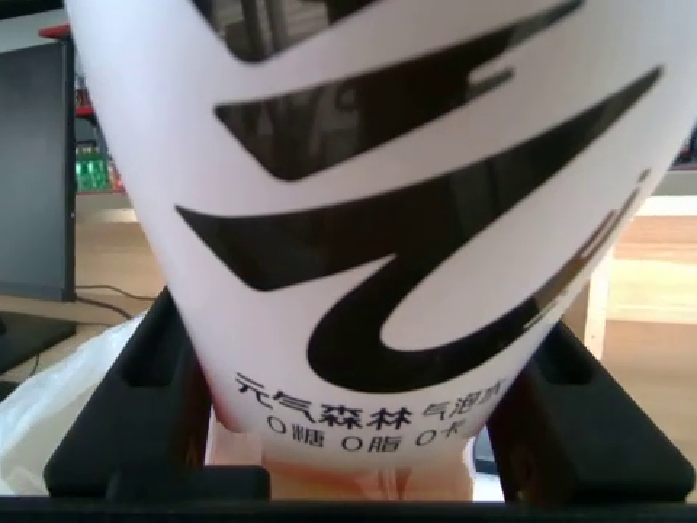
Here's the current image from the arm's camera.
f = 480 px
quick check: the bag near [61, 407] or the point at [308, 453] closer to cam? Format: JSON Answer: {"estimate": "point at [308, 453]"}
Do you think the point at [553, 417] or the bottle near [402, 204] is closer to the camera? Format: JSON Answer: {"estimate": "bottle near [402, 204]"}
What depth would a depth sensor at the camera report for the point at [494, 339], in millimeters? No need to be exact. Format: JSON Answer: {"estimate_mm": 66}
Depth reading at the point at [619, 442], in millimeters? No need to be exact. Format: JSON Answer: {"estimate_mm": 73}
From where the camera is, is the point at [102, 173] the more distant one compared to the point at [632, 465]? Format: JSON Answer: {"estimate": true}
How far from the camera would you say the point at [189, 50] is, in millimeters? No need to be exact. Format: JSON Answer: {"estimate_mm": 41}
